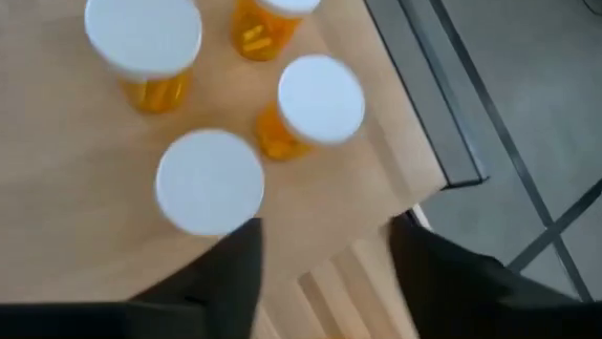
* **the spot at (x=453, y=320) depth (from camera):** 7.1 centimetres
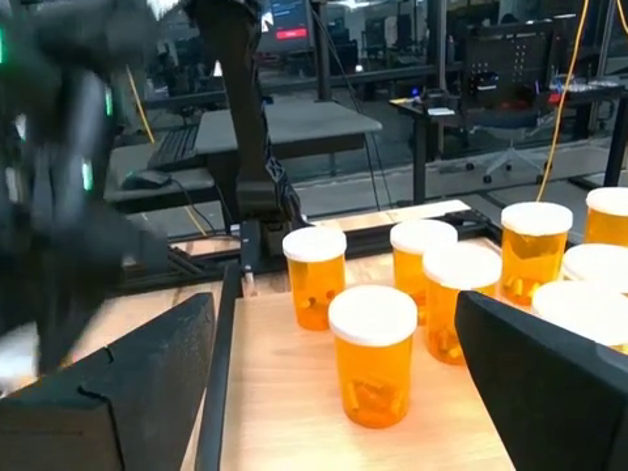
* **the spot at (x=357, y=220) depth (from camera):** 84.7 centimetres
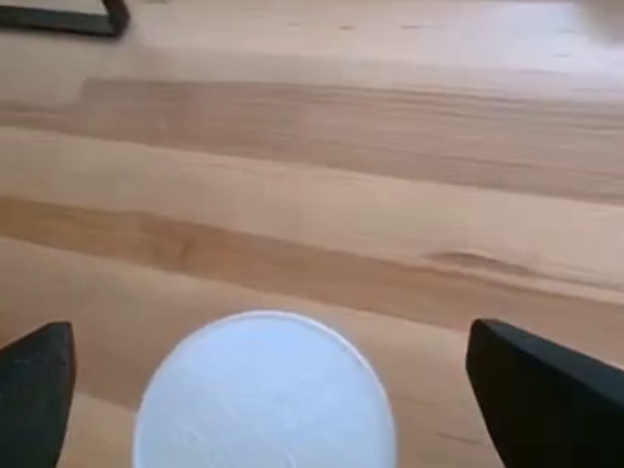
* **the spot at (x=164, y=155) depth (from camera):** 21.3 centimetres
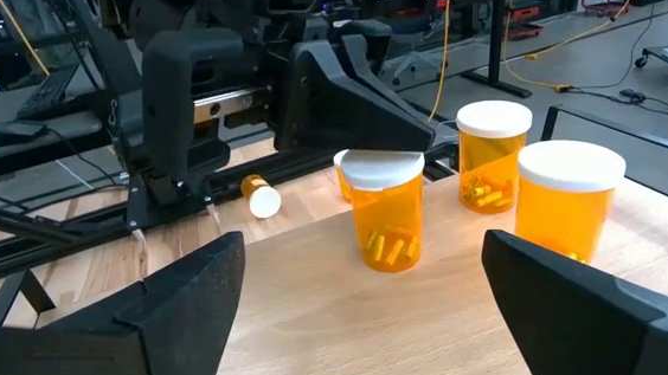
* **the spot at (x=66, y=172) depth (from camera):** 82.0 centimetres
